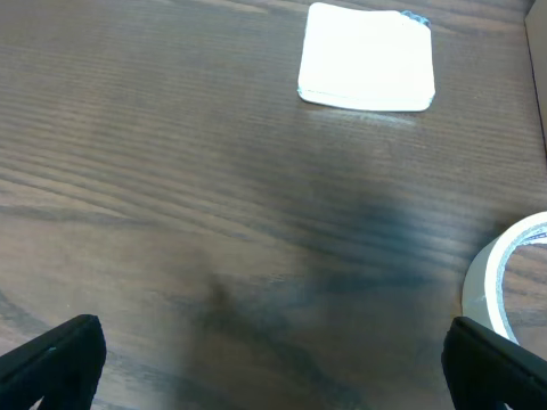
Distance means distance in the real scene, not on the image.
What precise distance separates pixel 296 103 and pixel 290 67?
0.031 metres

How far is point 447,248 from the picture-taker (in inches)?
7.24

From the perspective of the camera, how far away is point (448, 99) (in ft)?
0.745

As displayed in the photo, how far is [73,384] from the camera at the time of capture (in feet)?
0.270

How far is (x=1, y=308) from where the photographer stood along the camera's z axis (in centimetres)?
18.0

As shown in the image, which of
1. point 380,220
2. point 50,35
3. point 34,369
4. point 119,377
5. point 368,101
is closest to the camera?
point 34,369

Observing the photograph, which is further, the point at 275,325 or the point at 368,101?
the point at 368,101

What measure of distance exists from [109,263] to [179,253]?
0.036 m

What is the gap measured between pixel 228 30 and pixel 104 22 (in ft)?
0.318

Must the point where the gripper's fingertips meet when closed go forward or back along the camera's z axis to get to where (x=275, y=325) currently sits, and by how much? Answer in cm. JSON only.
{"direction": "forward", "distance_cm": 7.6}

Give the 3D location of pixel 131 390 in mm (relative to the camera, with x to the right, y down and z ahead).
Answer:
(-62, 81, 161)

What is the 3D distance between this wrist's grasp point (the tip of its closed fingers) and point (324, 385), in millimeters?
80

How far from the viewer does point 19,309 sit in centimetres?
17.9

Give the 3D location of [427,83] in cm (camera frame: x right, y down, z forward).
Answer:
(8.9, -7.0, 21.2)

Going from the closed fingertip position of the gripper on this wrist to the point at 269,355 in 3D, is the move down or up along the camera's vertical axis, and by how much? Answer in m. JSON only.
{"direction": "down", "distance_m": 0.033}

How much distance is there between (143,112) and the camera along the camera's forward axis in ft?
0.767

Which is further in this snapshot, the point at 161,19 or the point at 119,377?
the point at 161,19

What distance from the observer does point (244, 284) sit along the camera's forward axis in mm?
180

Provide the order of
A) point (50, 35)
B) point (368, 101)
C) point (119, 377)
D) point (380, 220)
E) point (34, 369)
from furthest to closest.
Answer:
point (50, 35) → point (368, 101) → point (380, 220) → point (119, 377) → point (34, 369)

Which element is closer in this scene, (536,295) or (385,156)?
(536,295)

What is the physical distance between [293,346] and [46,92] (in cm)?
22.8

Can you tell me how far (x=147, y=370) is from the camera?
0.539ft

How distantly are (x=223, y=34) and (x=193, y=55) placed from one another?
28 mm

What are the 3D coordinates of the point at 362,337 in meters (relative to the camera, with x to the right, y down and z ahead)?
(0.040, 0.060, 0.167)

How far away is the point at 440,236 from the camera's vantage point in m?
0.187

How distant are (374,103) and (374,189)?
5.5 cm

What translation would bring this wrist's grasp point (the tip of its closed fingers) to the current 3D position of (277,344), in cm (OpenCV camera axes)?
(0.3, 2.9, 7.2)
